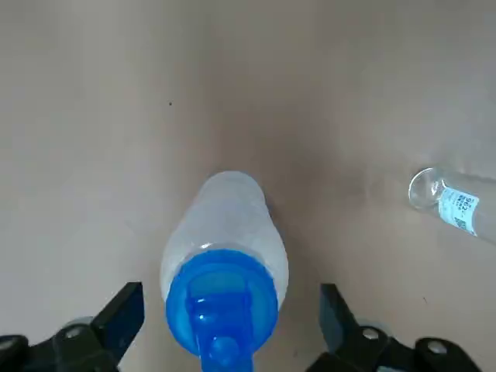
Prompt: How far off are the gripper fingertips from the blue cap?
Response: around 3.1 centimeters

